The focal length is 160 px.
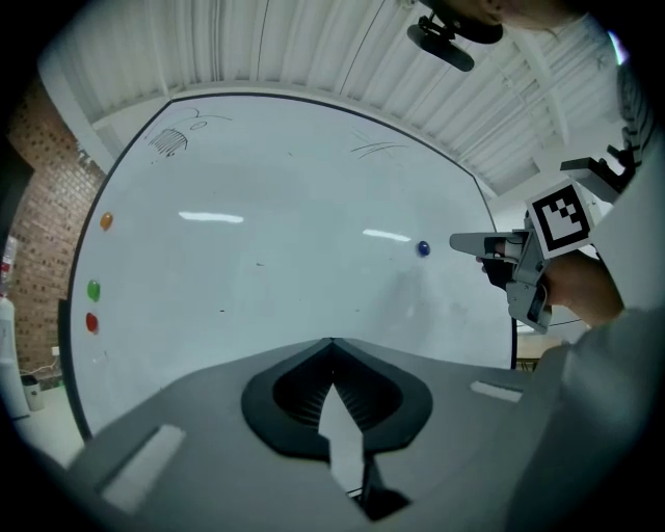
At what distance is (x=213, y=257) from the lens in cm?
17.2

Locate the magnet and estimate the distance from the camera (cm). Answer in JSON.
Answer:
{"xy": [423, 248], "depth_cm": 27.5}

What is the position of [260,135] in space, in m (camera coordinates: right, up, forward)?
(-0.143, 0.254, 0.240)

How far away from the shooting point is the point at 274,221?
0.209 metres

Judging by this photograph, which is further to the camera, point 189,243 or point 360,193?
point 360,193

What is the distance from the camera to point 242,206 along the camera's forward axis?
20.0 cm

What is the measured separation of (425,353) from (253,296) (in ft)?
0.948

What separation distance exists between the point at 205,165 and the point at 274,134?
148mm

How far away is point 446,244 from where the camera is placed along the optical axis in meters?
0.315

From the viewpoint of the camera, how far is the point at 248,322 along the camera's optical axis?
168mm

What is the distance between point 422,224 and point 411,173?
16.1 cm

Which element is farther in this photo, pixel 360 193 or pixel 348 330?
pixel 360 193

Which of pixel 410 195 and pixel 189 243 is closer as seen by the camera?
pixel 189 243

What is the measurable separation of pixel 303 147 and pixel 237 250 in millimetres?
235

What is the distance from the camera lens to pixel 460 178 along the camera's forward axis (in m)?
0.471

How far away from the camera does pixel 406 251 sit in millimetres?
268

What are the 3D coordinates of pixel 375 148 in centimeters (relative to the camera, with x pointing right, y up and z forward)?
(10.5, 29.0, 32.9)

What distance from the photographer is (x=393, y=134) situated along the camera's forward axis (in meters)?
0.385
